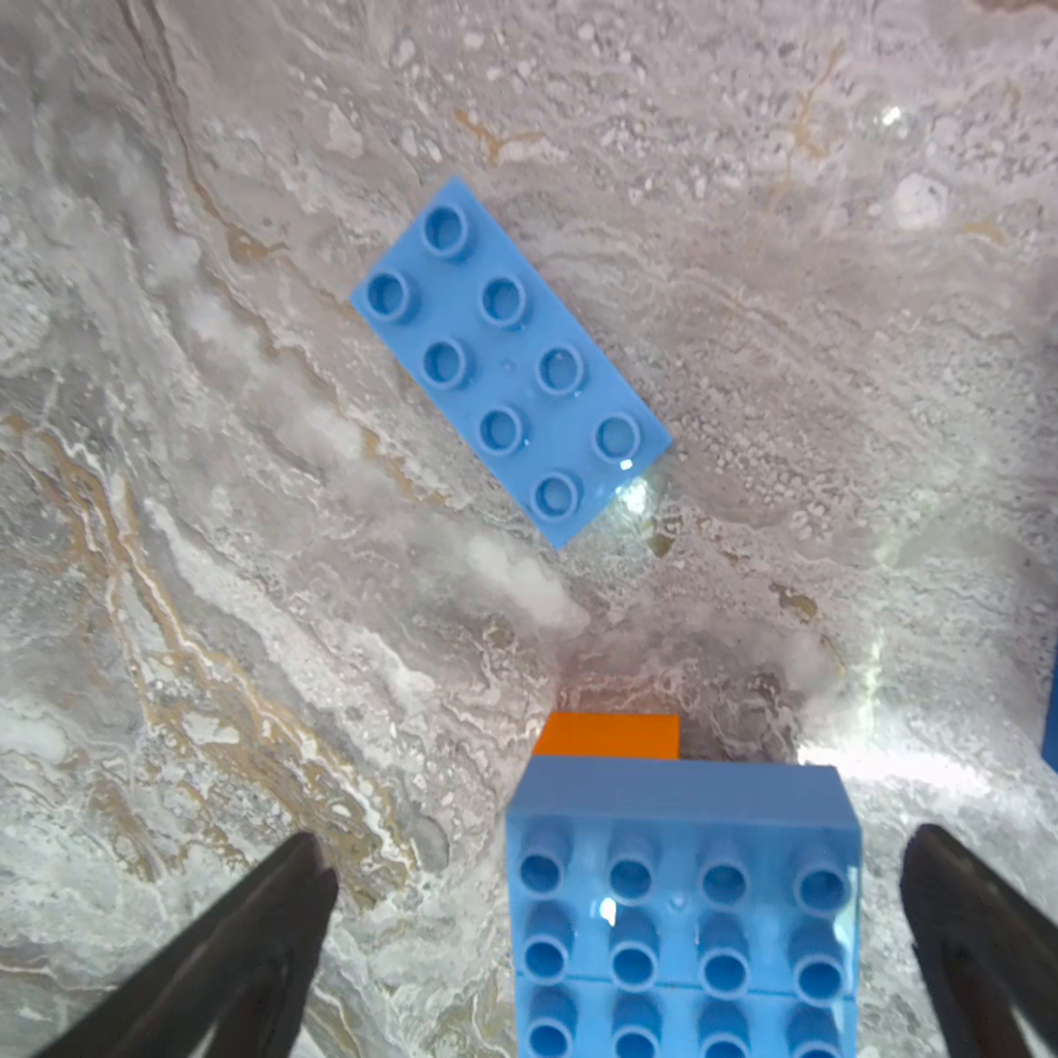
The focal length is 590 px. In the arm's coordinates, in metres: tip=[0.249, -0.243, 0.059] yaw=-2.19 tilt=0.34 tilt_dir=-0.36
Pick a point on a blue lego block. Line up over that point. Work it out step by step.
Blue lego block: pixel (679, 914)
Going straight down, the gripper lands at: (623, 814)
Gap right in the image ~ 0.010 m
Gap up in the image ~ -0.015 m
Image right, in the arm's axes = (cos(yaw), sin(yaw)) = (cos(-2.19), sin(-2.19)) = (-0.580, -0.814)
Image up, in the arm's axes = (-sin(yaw), cos(yaw)) = (0.814, -0.580)
Move = gap right * image right + gap up * image up = 0.010 * (-0.580, -0.814) + (-0.015) * (0.814, -0.580) = (-0.018, 0.001) m
Goal = tip + move = (0.249, -0.243) + (-0.018, 0.001) = (0.231, -0.242) m
Distance to move = sqrt((-0.018)**2 + 0.001**2) = 0.018 m
Already lined up (within 0.02 m)? 0.018 < 0.02, so yes
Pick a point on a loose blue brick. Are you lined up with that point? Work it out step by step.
Loose blue brick: pixel (511, 363)
Going straight down, the gripper lands at: (623, 814)
Gap right in the image ~ -0.023 m
Gap up in the image ~ 0.076 m
Image right, in the arm's axes = (cos(yaw), sin(yaw)) = (cos(-2.19), sin(-2.19)) = (-0.580, -0.814)
Image up, in the arm's axes = (-sin(yaw), cos(yaw)) = (0.814, -0.580)
Move = gap right * image right + gap up * image up = -0.023 * (-0.580, -0.814) + 0.076 * (0.814, -0.580) = (0.075, -0.025) m
Goal = tip + move = (0.249, -0.243) + (0.075, -0.025) = (0.324, -0.268) m
Distance to move = sqrt(0.075**2 + (-0.025)**2) = 0.079 m
Lined up (within 0.02 m)? 0.079 >= 0.02, so no
